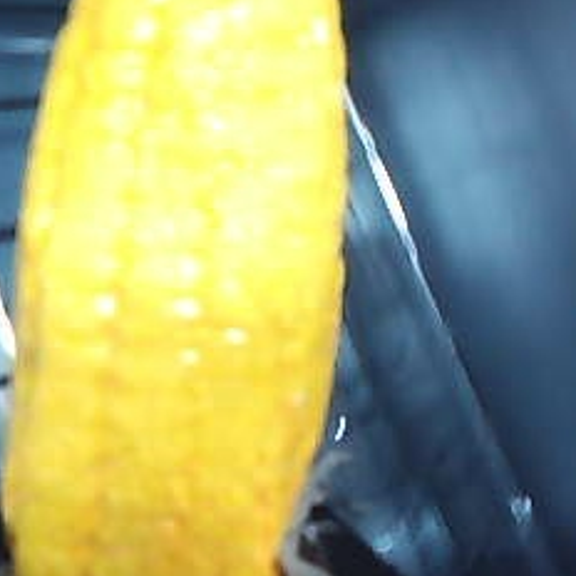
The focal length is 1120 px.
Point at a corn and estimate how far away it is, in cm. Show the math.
Location: (180, 232)
Edges: (14, 381), (327, 403)
Size in pixels = √((327 - 14)² + (403 - 381)²) = 314 px
Real size ≈ 3.1 cm
Depth = focal length · real size / size in pixels = 1120 · 3.1 / 314 = 11.1 cm
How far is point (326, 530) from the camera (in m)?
0.12
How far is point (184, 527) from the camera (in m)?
0.10
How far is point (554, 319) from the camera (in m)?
0.37
